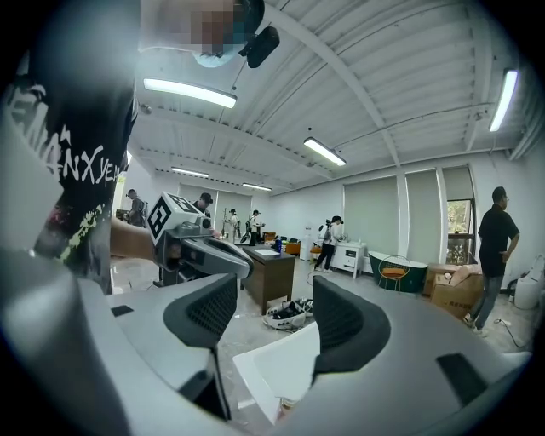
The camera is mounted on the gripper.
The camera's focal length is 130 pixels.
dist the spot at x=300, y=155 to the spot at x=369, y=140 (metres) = 1.77
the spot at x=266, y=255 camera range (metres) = 1.83
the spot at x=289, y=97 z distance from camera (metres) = 1.56
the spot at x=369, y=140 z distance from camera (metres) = 2.20
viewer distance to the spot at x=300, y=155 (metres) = 3.32
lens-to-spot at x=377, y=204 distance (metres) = 3.15
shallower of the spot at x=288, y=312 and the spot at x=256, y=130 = spot at x=288, y=312
